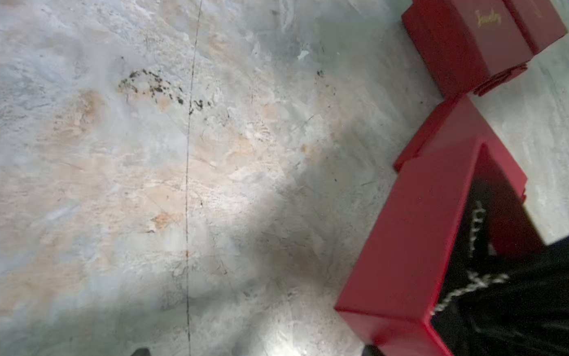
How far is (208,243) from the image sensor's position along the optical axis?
12.8cm

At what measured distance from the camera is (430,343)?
3.20 inches

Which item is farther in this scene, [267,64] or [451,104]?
[451,104]

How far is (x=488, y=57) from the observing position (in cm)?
22.7

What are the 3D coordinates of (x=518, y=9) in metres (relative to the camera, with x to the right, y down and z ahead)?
(0.203, -0.137, 0.277)

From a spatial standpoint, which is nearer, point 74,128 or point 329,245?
point 74,128

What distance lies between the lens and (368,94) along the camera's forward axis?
0.21 meters

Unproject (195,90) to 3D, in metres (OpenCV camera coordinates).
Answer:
(-0.050, -0.045, 0.150)

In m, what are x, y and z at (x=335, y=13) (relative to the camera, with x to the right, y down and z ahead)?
(0.037, -0.116, 0.224)

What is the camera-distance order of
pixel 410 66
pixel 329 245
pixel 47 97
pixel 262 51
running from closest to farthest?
pixel 47 97, pixel 329 245, pixel 262 51, pixel 410 66

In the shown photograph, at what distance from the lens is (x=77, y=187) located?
0.360 feet

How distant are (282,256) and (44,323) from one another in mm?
104

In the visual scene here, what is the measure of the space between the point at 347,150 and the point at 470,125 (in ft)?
0.34

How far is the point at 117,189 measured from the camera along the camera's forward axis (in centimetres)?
11.7

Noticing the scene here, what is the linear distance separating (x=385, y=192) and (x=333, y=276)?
0.225 feet

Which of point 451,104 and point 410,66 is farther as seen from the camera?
point 410,66

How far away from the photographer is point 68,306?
0.10 meters

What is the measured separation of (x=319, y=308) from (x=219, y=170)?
0.284ft

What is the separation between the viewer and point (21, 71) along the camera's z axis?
113mm

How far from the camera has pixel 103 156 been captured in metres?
0.12

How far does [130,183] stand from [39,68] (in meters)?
0.06

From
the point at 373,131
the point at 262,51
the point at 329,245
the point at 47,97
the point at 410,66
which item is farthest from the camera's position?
the point at 410,66

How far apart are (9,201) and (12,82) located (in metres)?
0.05
